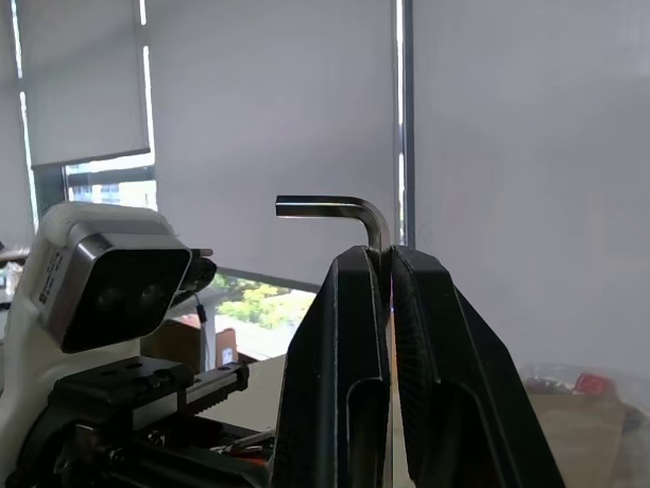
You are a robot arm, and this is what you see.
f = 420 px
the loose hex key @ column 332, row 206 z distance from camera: 10.6 centimetres
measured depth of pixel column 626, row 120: 56.7 centimetres
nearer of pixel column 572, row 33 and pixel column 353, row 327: Pixel column 353, row 327
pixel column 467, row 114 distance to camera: 71.3 centimetres
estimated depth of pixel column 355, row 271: 7.9 centimetres
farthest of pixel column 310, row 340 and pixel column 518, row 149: Pixel column 518, row 149
